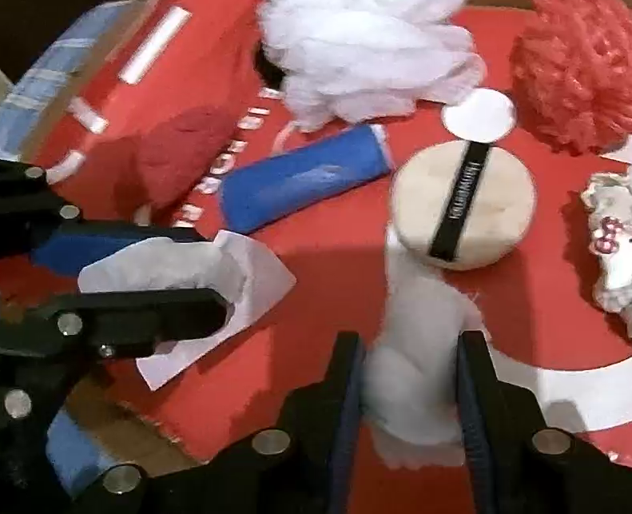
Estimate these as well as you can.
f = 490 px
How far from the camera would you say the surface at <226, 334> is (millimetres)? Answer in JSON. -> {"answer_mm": 157}
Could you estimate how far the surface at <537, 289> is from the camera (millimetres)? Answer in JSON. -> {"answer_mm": 156}
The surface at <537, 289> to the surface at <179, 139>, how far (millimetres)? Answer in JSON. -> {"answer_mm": 174}
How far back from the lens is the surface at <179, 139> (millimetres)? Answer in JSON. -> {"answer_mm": 229}
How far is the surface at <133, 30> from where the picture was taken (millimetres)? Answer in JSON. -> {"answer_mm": 259}
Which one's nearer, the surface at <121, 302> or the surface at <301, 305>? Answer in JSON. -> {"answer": "surface at <121, 302>"}
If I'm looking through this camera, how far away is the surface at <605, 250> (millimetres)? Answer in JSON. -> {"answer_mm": 125}
